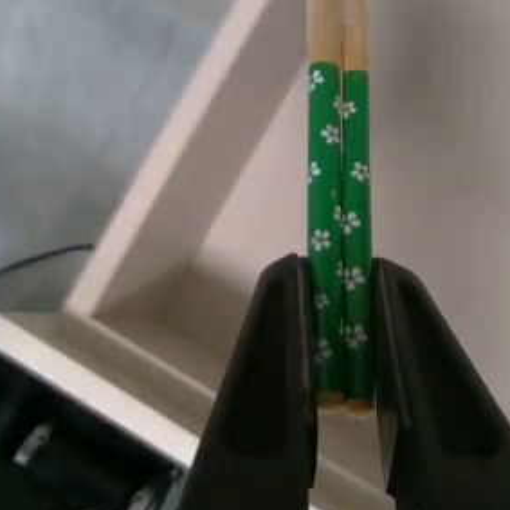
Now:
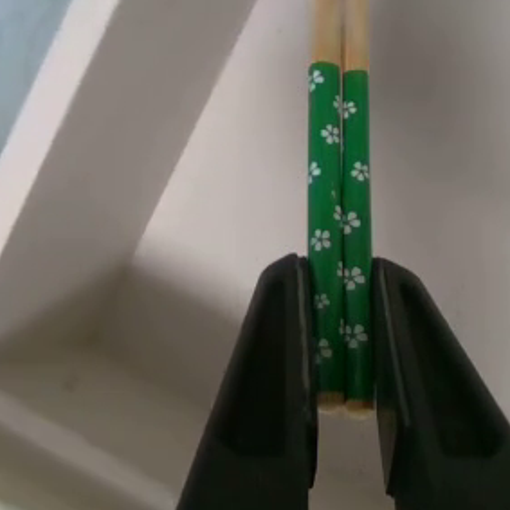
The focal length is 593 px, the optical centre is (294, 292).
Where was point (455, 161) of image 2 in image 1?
[442, 194]
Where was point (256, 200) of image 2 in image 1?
[293, 218]
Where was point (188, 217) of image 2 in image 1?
[240, 228]
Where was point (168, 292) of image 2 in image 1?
[221, 285]
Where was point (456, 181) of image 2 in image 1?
[443, 208]
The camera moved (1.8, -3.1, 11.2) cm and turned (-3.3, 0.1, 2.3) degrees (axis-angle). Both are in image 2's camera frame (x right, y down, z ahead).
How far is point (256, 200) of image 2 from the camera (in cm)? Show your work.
Match in image 1: (293, 218)
Lens distortion: small
With the camera's turn undone = (293, 218) rotated by (3.3, -0.1, -2.3) degrees = (288, 183)
Shift in x = 288 - 256 = 32 px
Pixels from centre = 288 - 294 = -6 px
Depth = (focal length * move right - pixels from centre * move ahead) / shift = (593 * 1.8 - (-6) * 11.2) / 32 = (1067.4 - (-67.2)) / 32 = 1134.6 / 32 = 35.5 cm
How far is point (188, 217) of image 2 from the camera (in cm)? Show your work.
Match in image 1: (240, 228)
Lens distortion: small
With the camera's turn undone = (240, 228) rotated by (3.3, -0.1, -2.3) degrees = (235, 195)
Shift in x = 235 - 188 = 47 px
Pixels from centre = 235 - 294 = -59 px
Depth = (focal length * move right - pixels from centre * move ahead) / shift = (593 * 1.8 - (-59) * 11.2) / 47 = (1067.4 - (-660.8)) / 47 = 1728.2 / 47 = 36.8 cm
